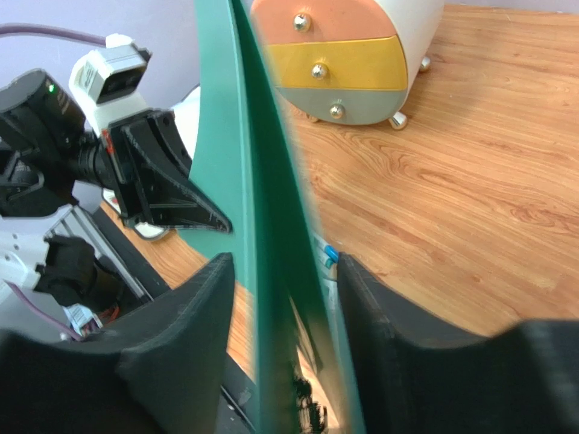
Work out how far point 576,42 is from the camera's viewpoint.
554 millimetres, roughly.
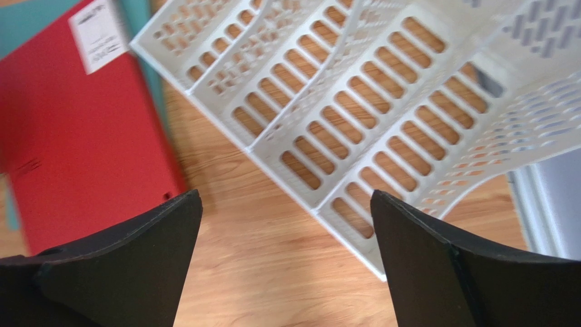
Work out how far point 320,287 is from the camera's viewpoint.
334 millimetres, roughly.
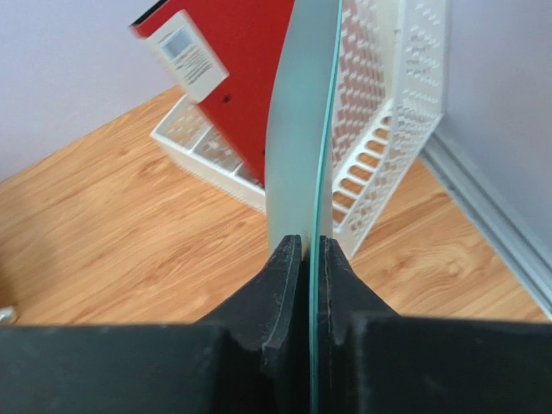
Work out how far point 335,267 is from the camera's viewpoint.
112 millimetres, roughly.
